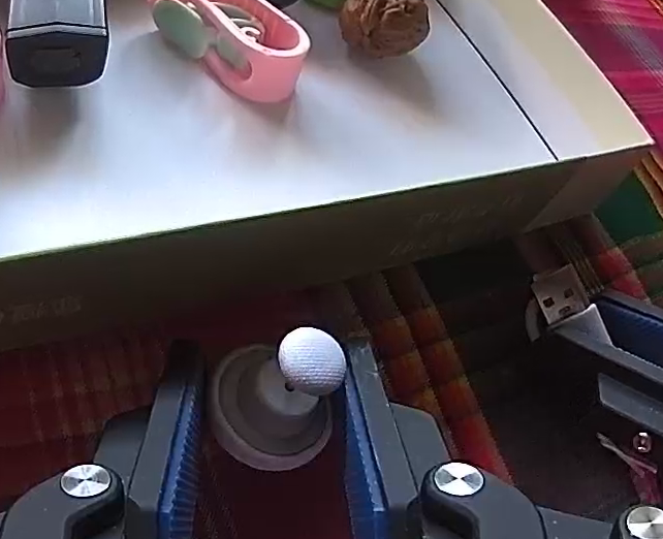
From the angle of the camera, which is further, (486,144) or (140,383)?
(486,144)

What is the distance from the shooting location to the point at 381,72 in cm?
20.1

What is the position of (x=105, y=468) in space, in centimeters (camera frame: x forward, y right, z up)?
(8.2, -3.1, -2.9)

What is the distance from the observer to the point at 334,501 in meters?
0.127

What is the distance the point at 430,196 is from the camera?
0.433ft

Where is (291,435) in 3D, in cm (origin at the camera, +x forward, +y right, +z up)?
(11.7, -0.7, -3.1)

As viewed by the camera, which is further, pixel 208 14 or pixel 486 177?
pixel 208 14

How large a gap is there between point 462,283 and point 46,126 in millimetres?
116

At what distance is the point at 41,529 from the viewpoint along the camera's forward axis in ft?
0.228

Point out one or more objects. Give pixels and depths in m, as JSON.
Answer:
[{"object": "shallow green-sided cardboard box", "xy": [102, 312], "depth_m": 0.118}]

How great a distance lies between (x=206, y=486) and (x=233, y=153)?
0.087 metres

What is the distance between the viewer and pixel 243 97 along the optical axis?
17.6 cm

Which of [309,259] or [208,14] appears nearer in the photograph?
[309,259]

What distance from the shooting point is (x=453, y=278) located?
6.55 inches

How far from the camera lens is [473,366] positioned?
0.155m

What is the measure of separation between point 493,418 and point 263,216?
7.8 cm

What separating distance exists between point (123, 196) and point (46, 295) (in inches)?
1.90

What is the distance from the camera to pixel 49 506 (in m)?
0.074
